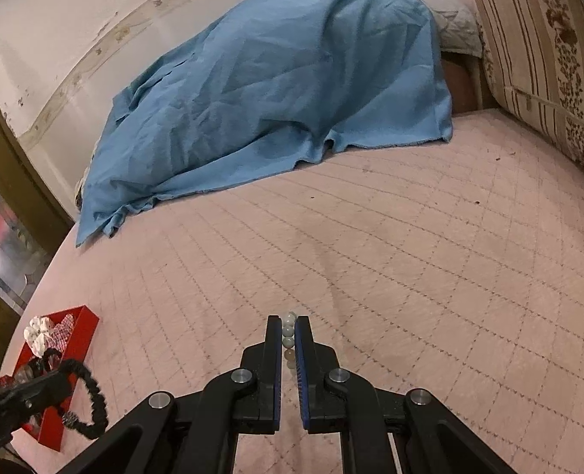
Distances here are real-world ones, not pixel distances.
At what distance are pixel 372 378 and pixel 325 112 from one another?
17.07 inches

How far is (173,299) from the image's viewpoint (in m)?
0.303

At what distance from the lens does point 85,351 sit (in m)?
0.276

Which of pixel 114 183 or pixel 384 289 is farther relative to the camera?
pixel 114 183

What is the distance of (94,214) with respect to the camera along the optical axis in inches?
23.95

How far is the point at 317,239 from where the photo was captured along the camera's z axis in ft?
0.969

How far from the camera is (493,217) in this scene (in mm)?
222

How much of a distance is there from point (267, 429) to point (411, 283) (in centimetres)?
18.8

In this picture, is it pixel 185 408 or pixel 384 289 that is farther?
pixel 384 289

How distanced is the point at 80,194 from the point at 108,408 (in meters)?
0.766

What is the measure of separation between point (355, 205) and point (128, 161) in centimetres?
53.7

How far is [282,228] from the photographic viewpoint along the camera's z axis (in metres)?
0.332

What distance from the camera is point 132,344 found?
0.870 ft

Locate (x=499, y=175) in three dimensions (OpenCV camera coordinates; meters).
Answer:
(0.273, -0.086, 0.261)

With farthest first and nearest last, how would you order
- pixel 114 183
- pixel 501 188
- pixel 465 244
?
pixel 114 183 > pixel 501 188 > pixel 465 244

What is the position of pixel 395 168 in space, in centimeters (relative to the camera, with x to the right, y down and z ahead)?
(14.6, -9.8, 34.6)

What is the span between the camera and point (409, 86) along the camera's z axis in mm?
376

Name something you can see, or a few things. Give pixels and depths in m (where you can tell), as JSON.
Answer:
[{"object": "quilted pink bed", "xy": [416, 279], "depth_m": 0.212}, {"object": "red tray", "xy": [81, 327], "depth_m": 0.285}, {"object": "black bracelet", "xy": [95, 405]}, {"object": "blue cloth", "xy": [270, 86], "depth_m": 0.416}, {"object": "pale bead bracelet", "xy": [288, 329]}]
